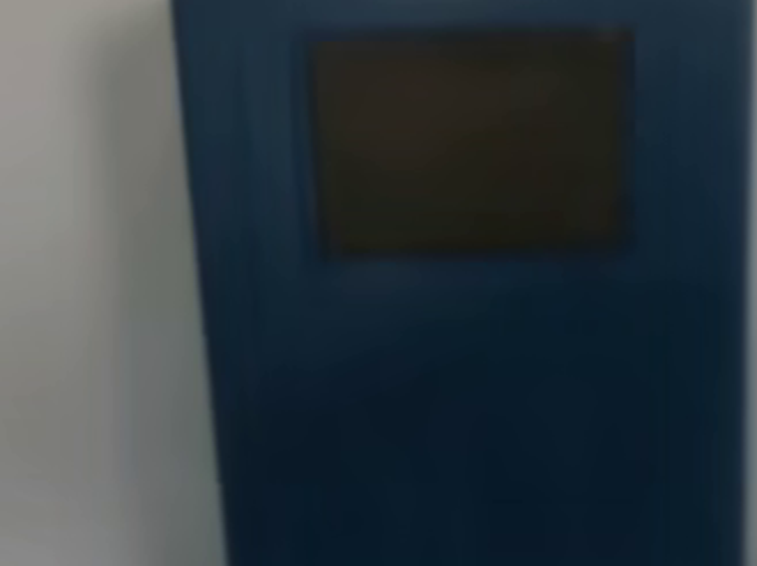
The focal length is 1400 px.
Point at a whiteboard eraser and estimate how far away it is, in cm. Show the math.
Position in the image: (468, 449)
Edge pixels: (217, 441), (744, 441)
Apparent size = 744 - 217 = 527 px
True size ≈ 4.9 cm
Distance = focal length · true size / apparent size = 1400 · 4.9 / 527 = 13.0 cm
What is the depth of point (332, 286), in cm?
12.7
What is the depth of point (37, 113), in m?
0.146
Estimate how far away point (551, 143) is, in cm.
12.2
